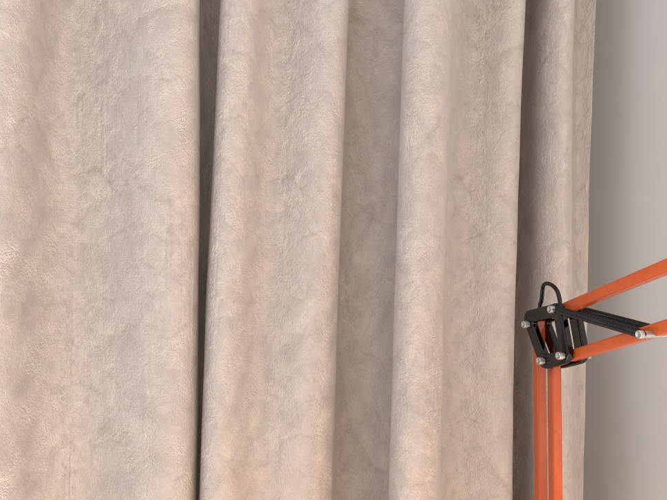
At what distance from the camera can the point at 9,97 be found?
1.67 ft

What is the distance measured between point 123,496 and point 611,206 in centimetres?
61

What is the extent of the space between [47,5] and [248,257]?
295 millimetres

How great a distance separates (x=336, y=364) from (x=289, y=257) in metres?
0.12

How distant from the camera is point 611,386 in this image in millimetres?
718

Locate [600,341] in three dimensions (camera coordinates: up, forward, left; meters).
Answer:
(-0.07, 0.45, -0.20)

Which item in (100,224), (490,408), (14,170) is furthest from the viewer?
(490,408)

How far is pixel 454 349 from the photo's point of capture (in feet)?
2.17

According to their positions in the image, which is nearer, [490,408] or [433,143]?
[433,143]

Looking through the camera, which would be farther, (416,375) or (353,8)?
(353,8)

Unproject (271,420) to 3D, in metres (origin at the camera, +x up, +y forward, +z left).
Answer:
(-0.17, 0.61, 0.06)

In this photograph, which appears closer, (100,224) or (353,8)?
(100,224)

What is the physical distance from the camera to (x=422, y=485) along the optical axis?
1.90ft

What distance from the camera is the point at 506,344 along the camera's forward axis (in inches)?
25.7

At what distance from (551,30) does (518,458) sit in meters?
0.48

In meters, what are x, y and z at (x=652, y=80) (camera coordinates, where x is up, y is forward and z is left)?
(0.18, 0.66, -0.34)

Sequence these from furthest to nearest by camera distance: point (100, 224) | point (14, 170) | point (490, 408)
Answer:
point (490, 408) > point (100, 224) > point (14, 170)

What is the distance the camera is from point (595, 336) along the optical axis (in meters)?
0.75

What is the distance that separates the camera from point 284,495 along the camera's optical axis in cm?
61

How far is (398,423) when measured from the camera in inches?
23.2

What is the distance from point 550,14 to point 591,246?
0.28 metres

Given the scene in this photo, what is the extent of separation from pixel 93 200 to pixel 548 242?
0.47 m

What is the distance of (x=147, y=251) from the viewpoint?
564 mm
